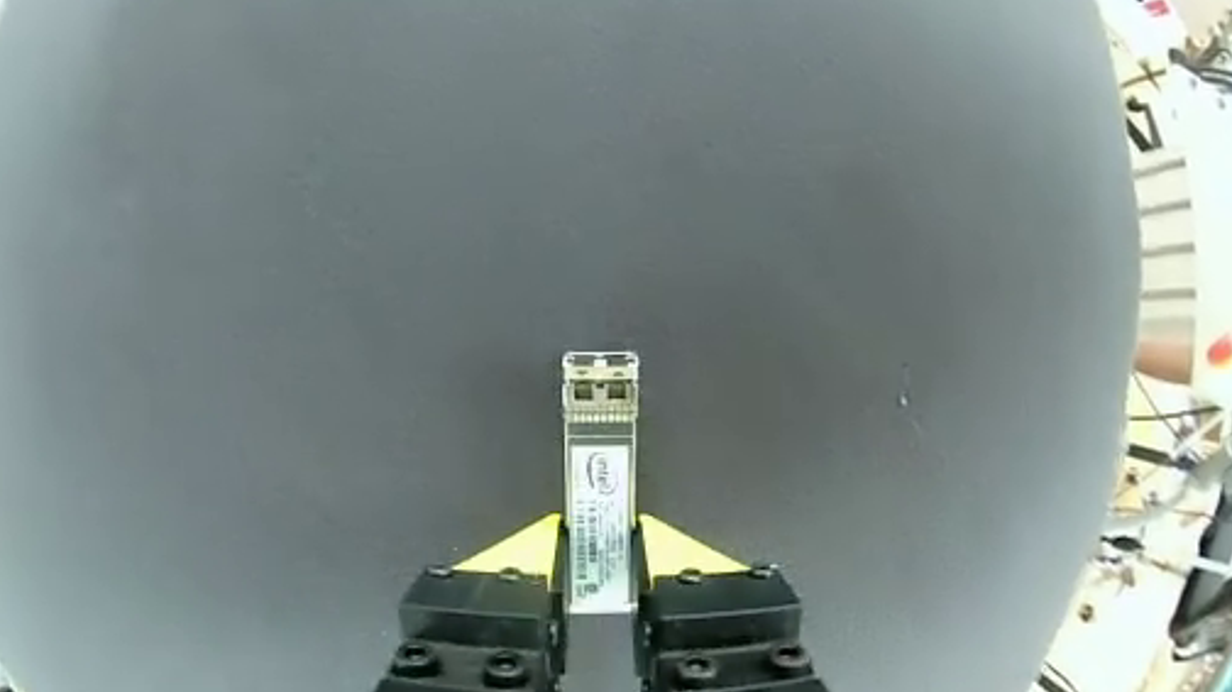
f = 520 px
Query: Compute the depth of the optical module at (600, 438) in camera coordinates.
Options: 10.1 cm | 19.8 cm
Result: 10.1 cm
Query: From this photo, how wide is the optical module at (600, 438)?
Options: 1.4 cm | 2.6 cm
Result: 1.4 cm
